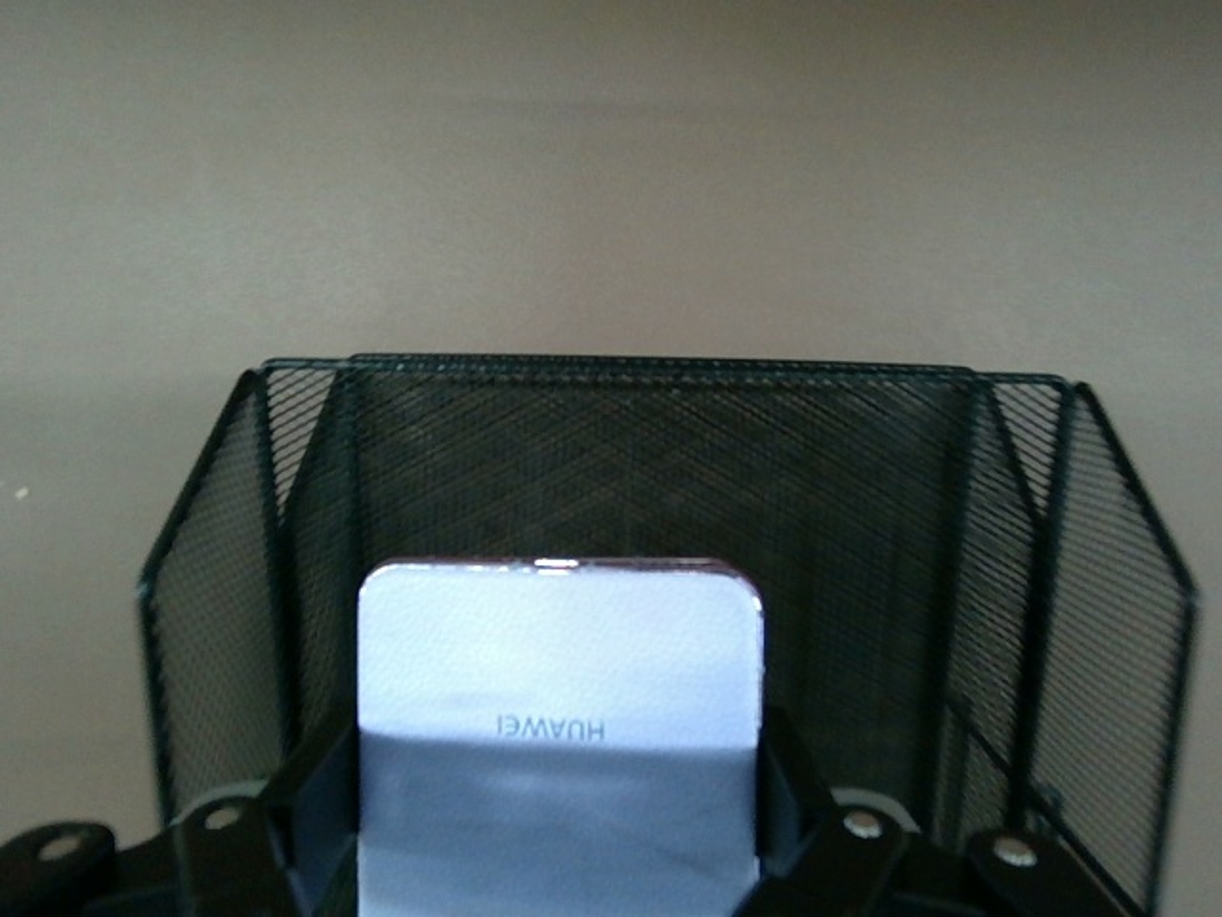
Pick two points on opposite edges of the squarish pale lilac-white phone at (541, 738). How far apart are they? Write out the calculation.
Physical size ≈ 7.3 cm
Edges: (359, 738), (758, 738)
Size in pixels = 758 - 359 = 399 px
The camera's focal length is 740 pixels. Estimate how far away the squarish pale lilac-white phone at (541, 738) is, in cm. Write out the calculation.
Depth = focal length * physical size / size in pixels = 740 * 7.3 / 399 = 13.5 cm
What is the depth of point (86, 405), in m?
0.285
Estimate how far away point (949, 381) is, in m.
0.280
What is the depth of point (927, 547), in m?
0.294
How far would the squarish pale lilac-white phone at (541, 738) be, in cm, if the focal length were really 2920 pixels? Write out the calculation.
Depth = focal length * physical size / size in pixels = 2920 * 7.3 / 399 = 53.4 cm
